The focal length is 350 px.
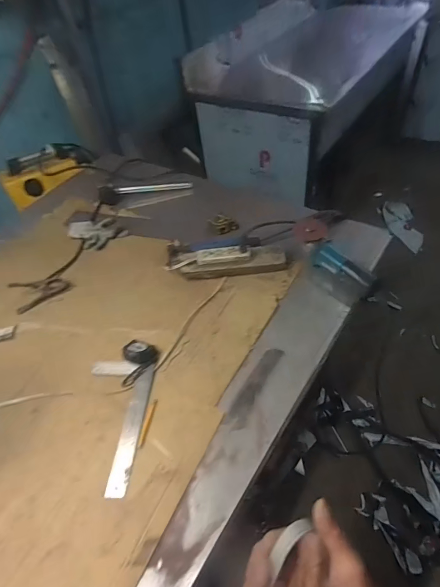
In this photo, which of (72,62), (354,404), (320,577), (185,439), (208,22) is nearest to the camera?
(320,577)

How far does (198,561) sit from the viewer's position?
0.542 meters

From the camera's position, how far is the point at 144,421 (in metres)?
0.734

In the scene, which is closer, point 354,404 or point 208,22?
point 354,404

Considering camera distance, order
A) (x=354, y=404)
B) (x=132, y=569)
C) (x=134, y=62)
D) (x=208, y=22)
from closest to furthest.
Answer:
(x=132, y=569)
(x=354, y=404)
(x=134, y=62)
(x=208, y=22)

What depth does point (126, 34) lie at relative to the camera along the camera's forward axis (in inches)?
80.86

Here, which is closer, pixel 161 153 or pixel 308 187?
pixel 308 187

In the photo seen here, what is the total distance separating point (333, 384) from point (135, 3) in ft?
7.027

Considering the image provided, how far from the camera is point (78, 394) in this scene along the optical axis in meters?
0.807

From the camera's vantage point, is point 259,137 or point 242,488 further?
point 259,137

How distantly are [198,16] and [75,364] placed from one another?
7.875 ft

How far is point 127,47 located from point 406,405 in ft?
7.387

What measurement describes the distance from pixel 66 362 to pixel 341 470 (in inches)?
44.71

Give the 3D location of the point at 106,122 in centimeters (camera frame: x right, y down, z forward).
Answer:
(-57.3, -84.4, 200.0)

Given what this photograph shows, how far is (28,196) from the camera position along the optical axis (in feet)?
5.217

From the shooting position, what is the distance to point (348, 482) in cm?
128.2

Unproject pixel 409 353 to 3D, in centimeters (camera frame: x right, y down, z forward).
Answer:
(98.5, 32.6, 173.1)

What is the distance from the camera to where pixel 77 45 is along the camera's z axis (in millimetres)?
1792

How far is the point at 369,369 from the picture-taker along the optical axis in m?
1.562

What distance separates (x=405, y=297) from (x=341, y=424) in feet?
2.594

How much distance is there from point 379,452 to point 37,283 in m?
1.397

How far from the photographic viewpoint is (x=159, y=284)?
1033 mm

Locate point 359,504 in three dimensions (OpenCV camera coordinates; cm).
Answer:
(54.8, 83.0, 122.2)
